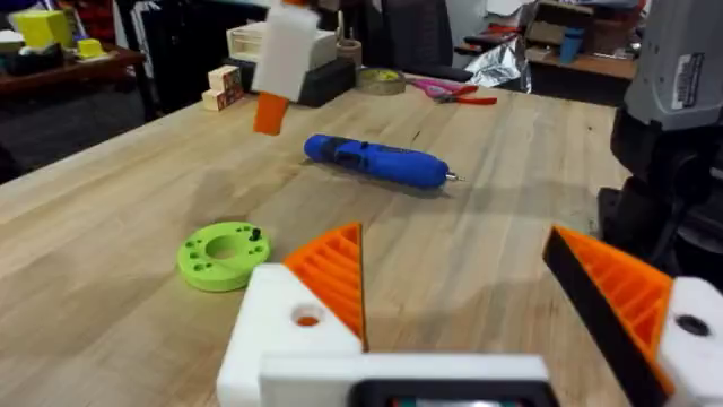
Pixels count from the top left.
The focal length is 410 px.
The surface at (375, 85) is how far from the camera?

That's 33.6 in.

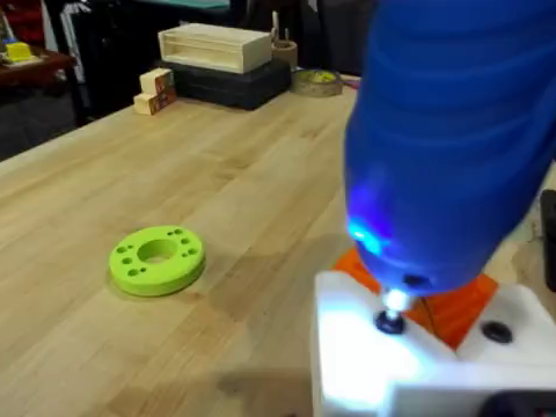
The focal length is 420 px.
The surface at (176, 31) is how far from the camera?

That's 32.2 in.

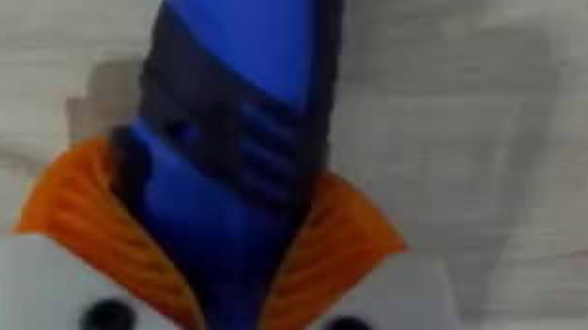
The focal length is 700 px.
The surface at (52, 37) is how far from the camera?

That's 6.7 in.

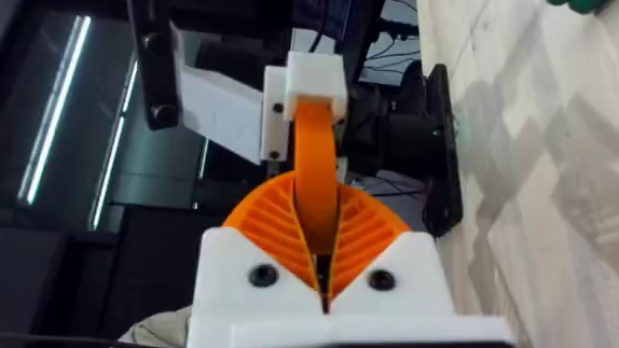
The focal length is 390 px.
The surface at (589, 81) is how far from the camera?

That's 9.1 in.

